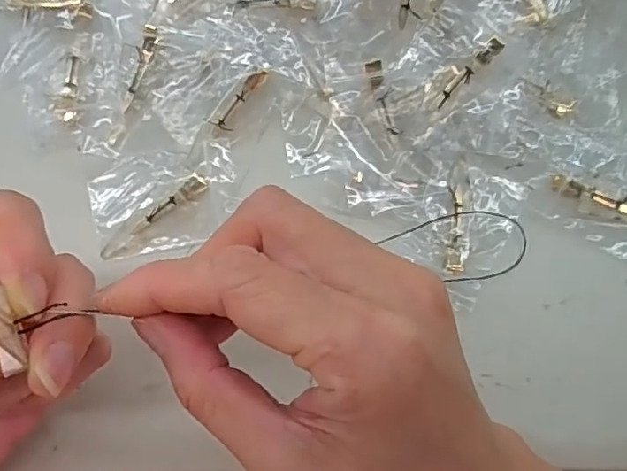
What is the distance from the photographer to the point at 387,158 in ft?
0.86

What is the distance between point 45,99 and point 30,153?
0.03 meters

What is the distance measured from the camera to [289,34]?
0.846ft

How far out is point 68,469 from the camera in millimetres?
249

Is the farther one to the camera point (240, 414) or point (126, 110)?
point (126, 110)

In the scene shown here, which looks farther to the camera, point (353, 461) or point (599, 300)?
point (599, 300)

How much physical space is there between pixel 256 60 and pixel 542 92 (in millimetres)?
145

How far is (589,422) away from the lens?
0.848ft

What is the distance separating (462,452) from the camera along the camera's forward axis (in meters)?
0.14

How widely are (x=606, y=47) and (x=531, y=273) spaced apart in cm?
12.2

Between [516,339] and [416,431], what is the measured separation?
0.15 metres

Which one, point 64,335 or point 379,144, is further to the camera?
point 379,144

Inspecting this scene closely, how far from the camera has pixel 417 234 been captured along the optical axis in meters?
0.26

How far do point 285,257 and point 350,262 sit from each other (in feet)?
0.06

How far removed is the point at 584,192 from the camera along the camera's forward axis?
0.882ft

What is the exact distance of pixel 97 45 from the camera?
26.4cm

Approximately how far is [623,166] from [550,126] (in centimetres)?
3.9

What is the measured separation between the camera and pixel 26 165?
0.26 m

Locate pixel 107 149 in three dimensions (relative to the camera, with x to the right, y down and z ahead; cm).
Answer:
(-10.1, -4.2, 26.4)

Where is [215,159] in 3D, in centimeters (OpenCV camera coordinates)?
(-4.8, -3.7, 26.3)

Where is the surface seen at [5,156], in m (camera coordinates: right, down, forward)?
(-0.150, -0.038, 0.262)
